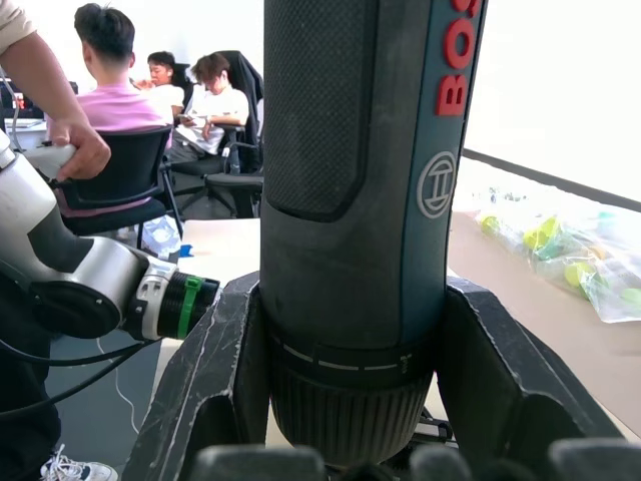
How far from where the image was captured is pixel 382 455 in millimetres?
84

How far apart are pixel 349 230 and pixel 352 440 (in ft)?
0.15

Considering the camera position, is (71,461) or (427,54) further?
(71,461)

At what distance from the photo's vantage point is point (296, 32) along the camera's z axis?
0.06 metres

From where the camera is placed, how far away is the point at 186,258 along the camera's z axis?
58.1 cm

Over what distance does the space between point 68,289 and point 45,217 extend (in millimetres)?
54

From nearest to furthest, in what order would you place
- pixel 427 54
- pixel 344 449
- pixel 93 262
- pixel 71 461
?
pixel 427 54, pixel 344 449, pixel 93 262, pixel 71 461

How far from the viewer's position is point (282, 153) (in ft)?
0.21

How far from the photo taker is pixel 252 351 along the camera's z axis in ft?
0.22

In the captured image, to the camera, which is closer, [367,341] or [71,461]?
[367,341]

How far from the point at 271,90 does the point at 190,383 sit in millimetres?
48

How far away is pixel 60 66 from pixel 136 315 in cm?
61.6

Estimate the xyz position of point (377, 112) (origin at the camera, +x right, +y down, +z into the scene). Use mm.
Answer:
(8, -18, 57)

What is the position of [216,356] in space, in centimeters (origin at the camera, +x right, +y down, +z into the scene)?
(-1.7, 1.9, 6.2)

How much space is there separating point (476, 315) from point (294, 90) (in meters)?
0.05

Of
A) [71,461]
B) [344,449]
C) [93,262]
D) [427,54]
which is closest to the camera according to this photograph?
[427,54]

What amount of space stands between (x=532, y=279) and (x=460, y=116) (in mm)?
584

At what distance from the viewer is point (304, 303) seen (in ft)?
0.23

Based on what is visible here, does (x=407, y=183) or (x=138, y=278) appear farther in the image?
(x=138, y=278)

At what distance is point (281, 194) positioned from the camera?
0.218ft

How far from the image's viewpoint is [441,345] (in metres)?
0.08

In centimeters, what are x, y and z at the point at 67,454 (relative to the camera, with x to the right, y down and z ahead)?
(-66.1, 56.1, 100.8)

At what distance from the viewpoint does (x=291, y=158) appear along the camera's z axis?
0.06 meters
